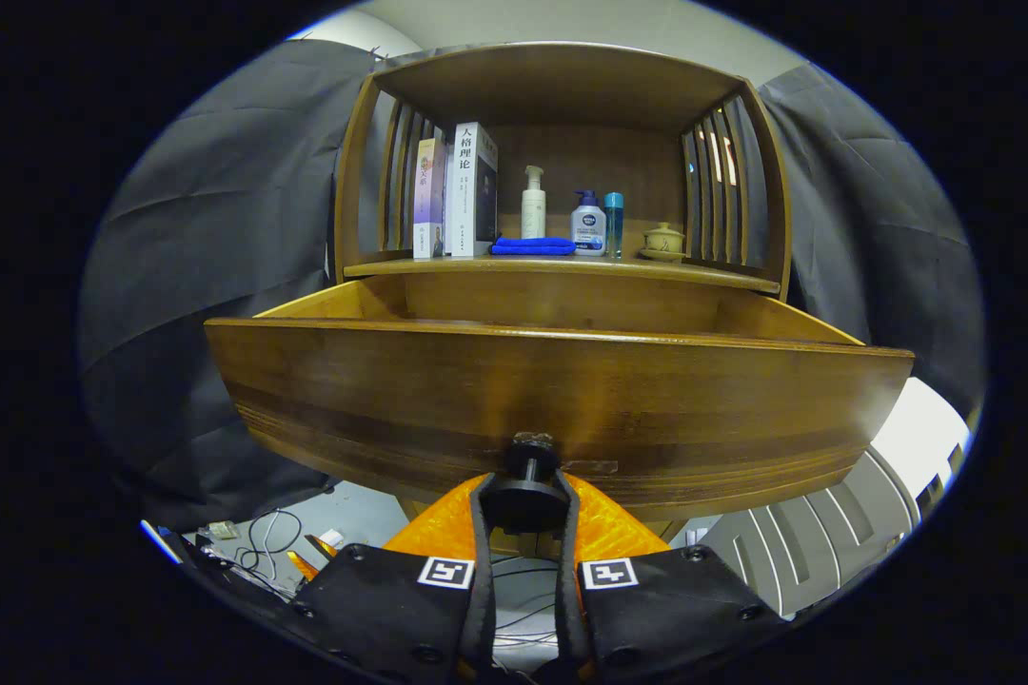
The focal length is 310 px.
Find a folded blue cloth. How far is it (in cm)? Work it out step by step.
Position in the image: (533, 245)
Endpoints: (491, 247), (576, 247)
Apparent size = 576 - 491 = 85 px
Real size ≈ 13.3 cm
Distance from the camera = focal length · real size / apparent size = 310 · 13.3 / 85 = 48.5 cm
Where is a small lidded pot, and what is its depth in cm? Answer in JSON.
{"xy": [662, 242], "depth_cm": 47.8}
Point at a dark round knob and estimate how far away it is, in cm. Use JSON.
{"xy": [529, 495], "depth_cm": 10.8}
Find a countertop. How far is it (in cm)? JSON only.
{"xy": [564, 267], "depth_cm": 30.1}
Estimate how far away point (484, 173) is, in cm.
43.4
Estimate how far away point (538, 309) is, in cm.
41.9
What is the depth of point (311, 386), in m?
0.149
